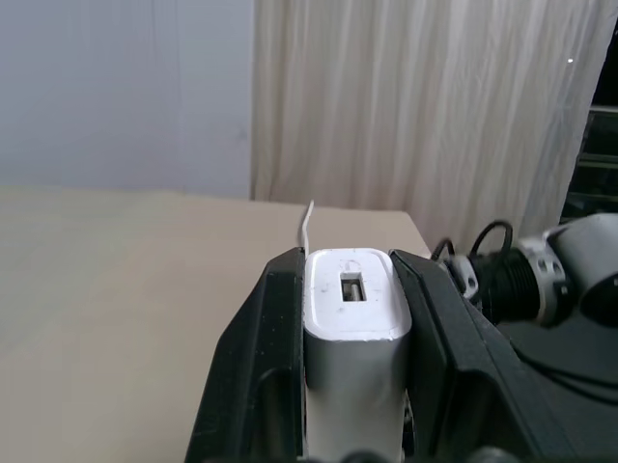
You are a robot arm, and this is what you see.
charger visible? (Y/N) Y
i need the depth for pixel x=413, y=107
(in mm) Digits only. 1372
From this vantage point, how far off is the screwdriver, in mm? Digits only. no screwdriver visible
